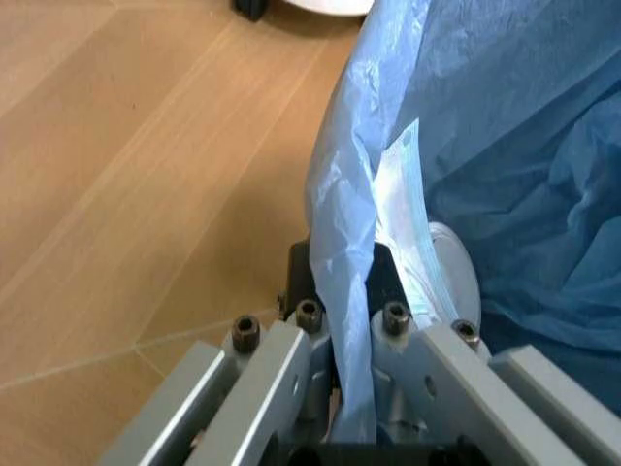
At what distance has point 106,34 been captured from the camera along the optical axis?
477 millimetres

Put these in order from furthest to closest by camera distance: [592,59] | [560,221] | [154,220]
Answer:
[154,220] > [560,221] > [592,59]

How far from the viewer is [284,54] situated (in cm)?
53.5

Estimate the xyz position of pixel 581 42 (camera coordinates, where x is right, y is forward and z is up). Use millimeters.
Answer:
(144, 165, 75)

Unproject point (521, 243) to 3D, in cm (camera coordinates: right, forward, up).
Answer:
(15.4, 22.6, -0.5)

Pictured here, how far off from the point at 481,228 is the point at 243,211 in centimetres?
29.7

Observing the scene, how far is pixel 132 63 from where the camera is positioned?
470mm

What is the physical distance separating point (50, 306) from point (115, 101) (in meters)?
0.224

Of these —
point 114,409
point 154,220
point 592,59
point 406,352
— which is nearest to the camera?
point 406,352

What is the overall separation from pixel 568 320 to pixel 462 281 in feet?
0.225

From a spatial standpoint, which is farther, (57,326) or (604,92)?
(57,326)

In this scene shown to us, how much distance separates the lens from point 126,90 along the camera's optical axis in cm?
45.5

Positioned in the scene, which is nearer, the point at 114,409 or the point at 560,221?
the point at 560,221

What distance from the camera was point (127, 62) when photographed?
469 millimetres

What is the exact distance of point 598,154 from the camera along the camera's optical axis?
0.591ft

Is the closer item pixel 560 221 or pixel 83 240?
pixel 560 221

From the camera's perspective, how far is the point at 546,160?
0.652 feet

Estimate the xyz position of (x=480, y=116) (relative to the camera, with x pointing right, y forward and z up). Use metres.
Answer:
(0.109, 0.197, 0.055)

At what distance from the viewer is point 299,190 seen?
0.462m

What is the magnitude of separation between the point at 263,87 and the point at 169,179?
0.185 meters

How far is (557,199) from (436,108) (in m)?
0.092

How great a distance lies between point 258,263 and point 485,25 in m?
0.321

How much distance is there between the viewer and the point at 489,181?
22.4cm
